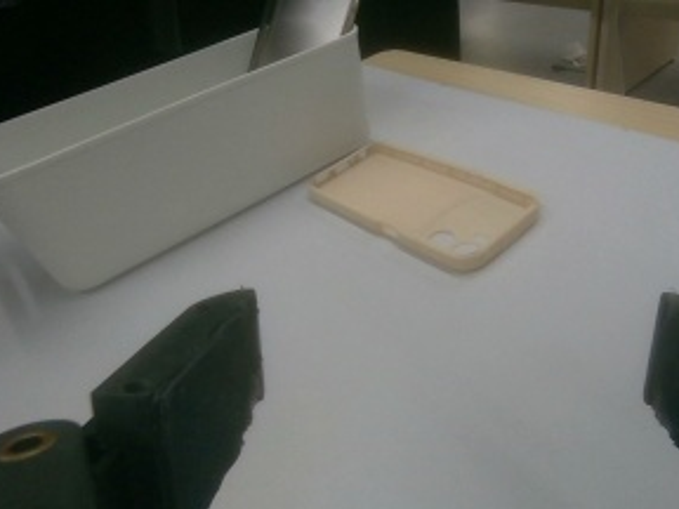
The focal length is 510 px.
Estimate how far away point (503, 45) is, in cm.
244.8
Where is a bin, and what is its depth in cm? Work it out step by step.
Position in the image: (147, 177)
Endpoints: (3, 221), (362, 88)
Span in the image = sqrt((362 - 3)**2 + (221 - 88)**2) = 383 px
Real span ~ 25.9 cm
Distance from the camera = focal length * real span / span in the image = 510 * 25.9 / 383 = 34.5 cm
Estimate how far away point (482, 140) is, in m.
0.426
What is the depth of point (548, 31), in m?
2.490
